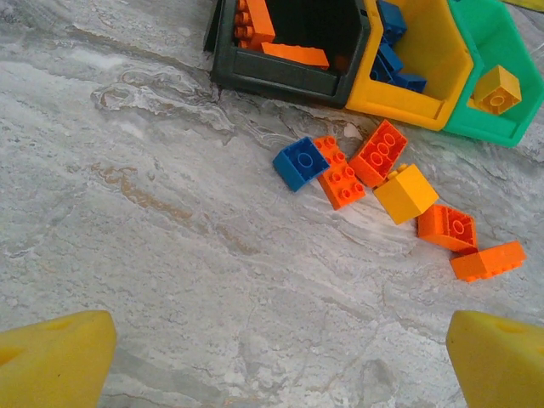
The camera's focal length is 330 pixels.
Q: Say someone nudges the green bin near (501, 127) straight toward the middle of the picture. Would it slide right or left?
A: left
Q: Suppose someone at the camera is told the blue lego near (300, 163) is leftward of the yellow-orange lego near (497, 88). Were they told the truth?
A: yes
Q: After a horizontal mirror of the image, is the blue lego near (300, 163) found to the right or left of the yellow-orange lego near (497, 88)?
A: right
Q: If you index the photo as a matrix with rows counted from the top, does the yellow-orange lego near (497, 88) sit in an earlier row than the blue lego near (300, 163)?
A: yes
